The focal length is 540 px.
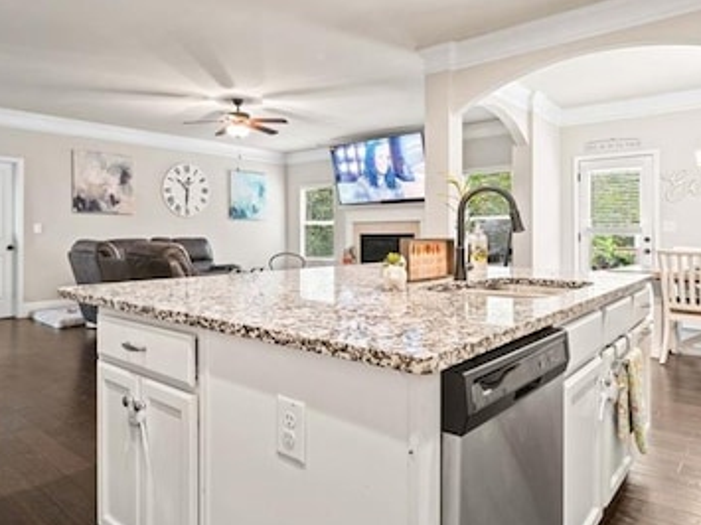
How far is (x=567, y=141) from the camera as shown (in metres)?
6.72

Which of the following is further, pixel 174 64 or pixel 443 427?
pixel 174 64

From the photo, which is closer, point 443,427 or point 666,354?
point 443,427

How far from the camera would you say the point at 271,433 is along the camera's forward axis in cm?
125

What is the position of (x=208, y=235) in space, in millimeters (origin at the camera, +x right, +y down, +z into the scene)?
(-2322, -463, 8694)

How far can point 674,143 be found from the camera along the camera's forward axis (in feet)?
19.4

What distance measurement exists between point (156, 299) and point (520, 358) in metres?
1.03

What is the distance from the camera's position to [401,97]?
5.96 m

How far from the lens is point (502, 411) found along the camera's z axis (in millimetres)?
1198

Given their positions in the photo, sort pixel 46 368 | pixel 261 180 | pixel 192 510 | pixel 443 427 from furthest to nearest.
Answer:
pixel 261 180 → pixel 46 368 → pixel 192 510 → pixel 443 427

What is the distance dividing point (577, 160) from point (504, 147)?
88 cm

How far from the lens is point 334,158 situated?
8.51 m

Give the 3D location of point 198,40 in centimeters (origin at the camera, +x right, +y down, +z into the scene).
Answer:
(-118, -173, 400)

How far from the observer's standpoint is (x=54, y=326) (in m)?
5.80

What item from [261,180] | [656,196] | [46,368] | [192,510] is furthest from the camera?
[261,180]

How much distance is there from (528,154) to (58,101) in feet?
17.5

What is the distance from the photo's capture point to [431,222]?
15.1 ft

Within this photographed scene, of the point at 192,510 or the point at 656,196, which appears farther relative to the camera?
the point at 656,196

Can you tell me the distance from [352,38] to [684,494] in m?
3.44

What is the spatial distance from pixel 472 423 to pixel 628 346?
1394 millimetres

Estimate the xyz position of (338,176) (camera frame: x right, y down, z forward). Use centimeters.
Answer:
(-20, -140, 854)

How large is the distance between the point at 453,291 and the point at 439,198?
257 cm

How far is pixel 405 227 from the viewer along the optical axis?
8.13 meters
